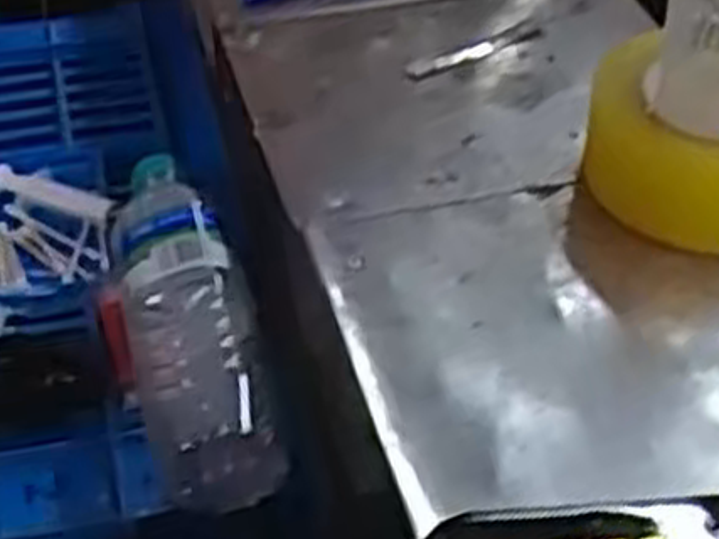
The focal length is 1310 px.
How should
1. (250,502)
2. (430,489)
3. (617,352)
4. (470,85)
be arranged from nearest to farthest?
(430,489) < (617,352) < (250,502) < (470,85)

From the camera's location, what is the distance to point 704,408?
1.671ft

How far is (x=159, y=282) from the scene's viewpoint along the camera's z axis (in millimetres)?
632

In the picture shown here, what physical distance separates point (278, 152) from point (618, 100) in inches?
6.65

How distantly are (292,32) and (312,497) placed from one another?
10.72 inches

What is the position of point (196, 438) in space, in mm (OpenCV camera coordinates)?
(-71, 73, 570)

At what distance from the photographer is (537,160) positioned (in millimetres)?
633

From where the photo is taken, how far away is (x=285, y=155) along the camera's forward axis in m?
0.645

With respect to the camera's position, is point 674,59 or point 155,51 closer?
point 674,59

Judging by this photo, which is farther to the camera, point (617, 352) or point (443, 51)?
point (443, 51)

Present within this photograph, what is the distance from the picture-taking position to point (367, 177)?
2.057 ft

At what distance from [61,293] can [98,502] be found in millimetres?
150

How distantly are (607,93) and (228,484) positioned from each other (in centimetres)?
24.8

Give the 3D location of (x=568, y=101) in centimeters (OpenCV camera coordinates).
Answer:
(10.7, -8.6, 66.9)

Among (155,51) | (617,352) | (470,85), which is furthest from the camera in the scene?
(155,51)

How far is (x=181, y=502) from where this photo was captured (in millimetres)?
587

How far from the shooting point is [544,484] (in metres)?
0.487

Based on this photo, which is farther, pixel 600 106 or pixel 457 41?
pixel 457 41

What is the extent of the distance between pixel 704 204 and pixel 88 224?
1.180 feet

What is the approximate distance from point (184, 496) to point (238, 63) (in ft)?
0.821

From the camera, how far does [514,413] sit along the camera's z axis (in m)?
0.510

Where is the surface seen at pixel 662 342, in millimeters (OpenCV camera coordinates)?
(126, 30, 541)

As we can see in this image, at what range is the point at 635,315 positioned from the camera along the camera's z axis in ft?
1.833
